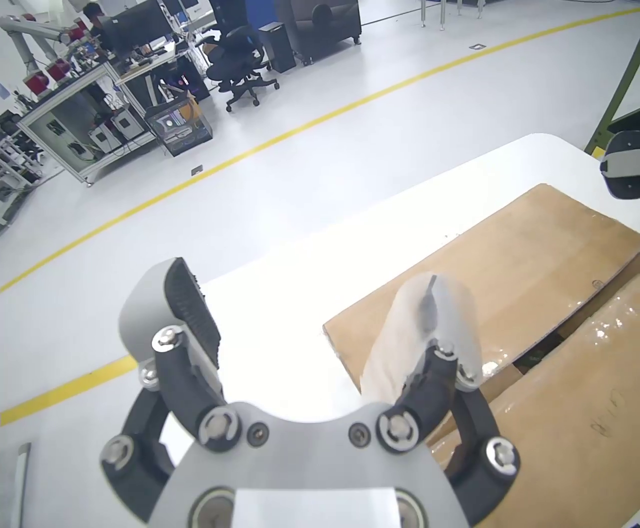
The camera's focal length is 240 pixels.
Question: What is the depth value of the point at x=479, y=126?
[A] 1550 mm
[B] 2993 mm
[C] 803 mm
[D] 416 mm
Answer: A

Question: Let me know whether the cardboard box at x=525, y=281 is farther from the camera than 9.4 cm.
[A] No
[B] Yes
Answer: B

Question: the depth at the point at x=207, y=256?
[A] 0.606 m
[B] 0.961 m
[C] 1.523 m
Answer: C

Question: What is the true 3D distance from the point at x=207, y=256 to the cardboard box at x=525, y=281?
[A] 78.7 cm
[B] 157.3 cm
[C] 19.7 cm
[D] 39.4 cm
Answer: B

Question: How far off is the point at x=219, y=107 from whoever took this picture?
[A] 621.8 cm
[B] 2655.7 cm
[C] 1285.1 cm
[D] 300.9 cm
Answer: D

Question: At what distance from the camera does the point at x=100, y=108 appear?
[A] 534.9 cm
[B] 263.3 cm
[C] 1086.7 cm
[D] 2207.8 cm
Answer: B

